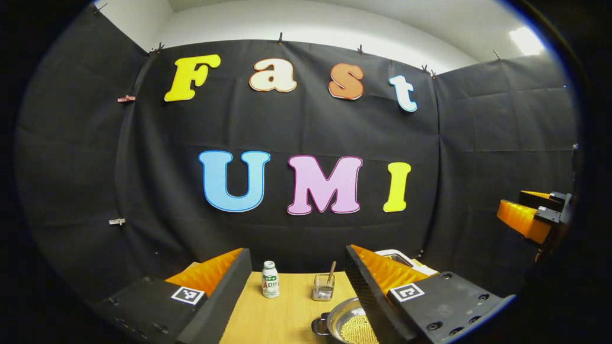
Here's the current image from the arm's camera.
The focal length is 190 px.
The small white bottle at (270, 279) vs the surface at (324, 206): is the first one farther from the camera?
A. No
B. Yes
A
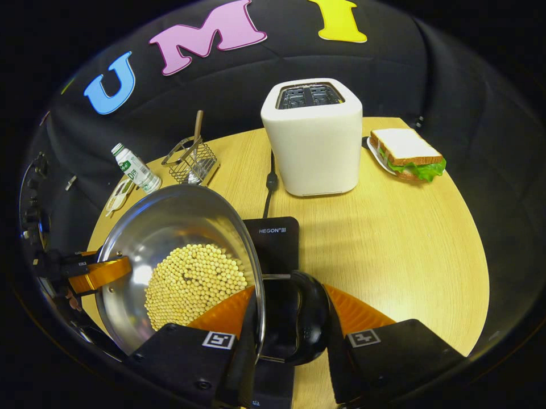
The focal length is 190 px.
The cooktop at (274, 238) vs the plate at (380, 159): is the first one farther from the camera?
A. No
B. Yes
A
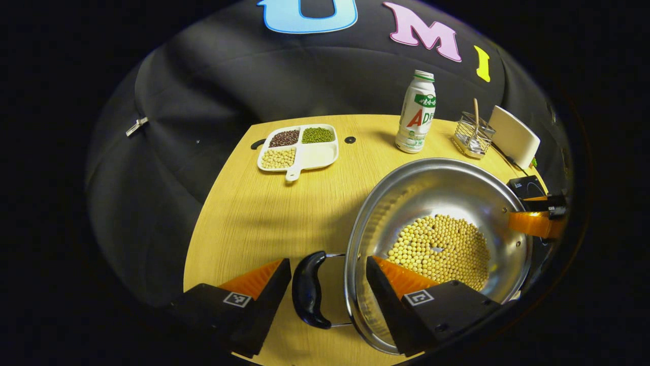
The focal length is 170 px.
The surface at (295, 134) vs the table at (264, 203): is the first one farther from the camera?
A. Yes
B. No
A
